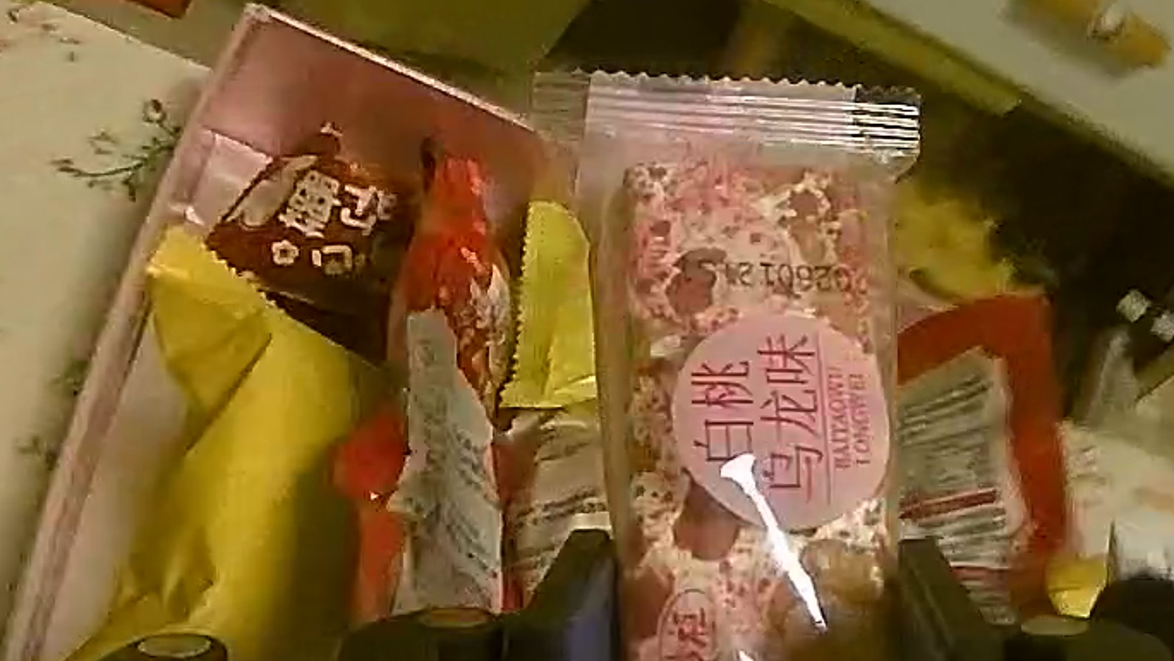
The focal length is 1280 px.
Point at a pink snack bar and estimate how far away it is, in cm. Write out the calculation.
Location: (747, 438)
Edge pixels: (609, 460), (891, 453)
Size in pixels = √((891 - 609)² + (460 - 453)²) = 282 px
Real size ≈ 3.3 cm
Distance from the camera = focal length · real size / size in pixels = 1280 · 3.3 / 282 = 15.0 cm
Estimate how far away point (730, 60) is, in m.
0.872
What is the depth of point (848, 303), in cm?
16.1
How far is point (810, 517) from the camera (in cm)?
14.6
